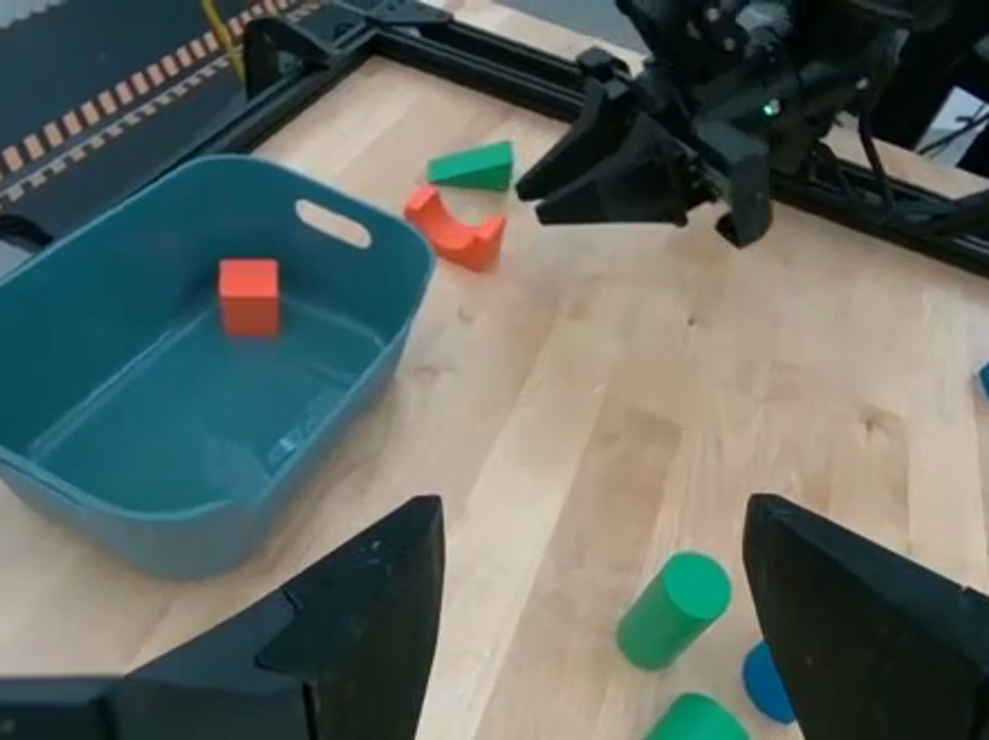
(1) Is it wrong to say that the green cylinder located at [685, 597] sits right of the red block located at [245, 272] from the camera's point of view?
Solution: no
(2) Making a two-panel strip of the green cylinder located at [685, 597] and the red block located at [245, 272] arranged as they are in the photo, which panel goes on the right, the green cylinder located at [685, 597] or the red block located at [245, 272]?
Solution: the green cylinder
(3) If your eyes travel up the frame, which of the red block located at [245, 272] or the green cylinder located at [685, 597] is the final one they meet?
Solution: the red block
